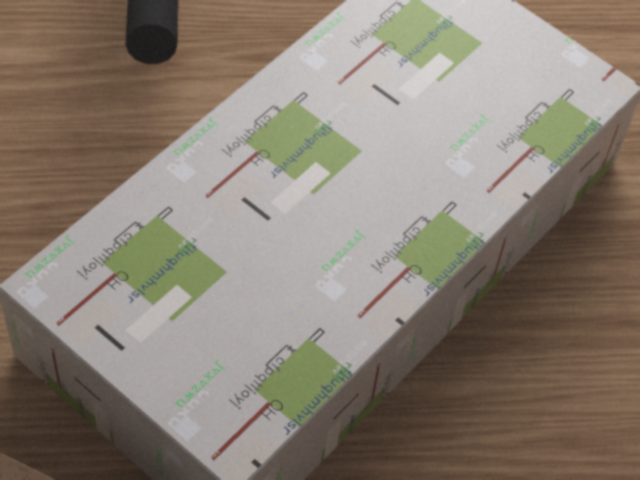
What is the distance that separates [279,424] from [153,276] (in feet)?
0.259

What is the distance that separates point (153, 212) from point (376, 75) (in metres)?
0.117

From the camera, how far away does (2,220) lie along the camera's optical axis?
64.8 cm

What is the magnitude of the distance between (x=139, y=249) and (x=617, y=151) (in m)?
0.231

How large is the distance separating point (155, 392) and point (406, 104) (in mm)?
169

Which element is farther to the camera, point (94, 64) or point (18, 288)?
point (94, 64)

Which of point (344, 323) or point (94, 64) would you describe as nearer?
point (344, 323)

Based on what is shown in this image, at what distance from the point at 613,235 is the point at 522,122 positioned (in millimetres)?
77

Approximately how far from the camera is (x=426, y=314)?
58.2 cm

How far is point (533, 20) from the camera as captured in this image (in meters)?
0.654

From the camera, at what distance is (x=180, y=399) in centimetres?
54.4

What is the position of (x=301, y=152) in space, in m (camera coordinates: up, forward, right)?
(0.036, 0.608, -0.008)

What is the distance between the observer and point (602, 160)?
0.660 m

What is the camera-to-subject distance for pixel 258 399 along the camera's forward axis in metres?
0.545

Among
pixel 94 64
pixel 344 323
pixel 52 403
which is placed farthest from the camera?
pixel 94 64

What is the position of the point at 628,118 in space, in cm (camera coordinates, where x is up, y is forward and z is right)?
(5.3, 65.0, 13.5)

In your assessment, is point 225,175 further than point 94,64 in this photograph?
No

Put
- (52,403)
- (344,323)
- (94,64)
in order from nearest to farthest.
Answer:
(344,323) → (52,403) → (94,64)

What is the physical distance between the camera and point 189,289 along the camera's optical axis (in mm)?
569

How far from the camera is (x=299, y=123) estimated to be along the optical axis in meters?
0.616

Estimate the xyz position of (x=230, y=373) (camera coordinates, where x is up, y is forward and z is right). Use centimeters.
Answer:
(-5.0, 55.1, -3.3)

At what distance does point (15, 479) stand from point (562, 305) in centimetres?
24.5

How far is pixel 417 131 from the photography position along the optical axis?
61.7 cm
